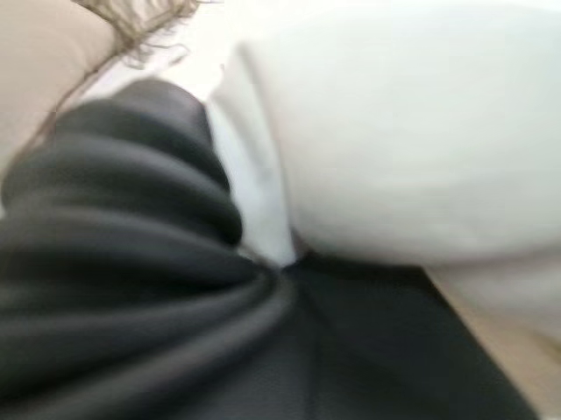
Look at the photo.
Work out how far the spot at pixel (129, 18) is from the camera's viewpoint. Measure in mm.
Measured from the camera, the spot at pixel (129, 18) is 554 millimeters away.
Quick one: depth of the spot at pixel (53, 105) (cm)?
From the viewpoint of this photo, the spot at pixel (53, 105) is 47.3 centimeters away.
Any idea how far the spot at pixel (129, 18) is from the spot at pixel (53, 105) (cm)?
The distance from the spot at pixel (129, 18) to the spot at pixel (53, 105) is 23.0 centimeters.
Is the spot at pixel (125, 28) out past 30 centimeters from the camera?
yes
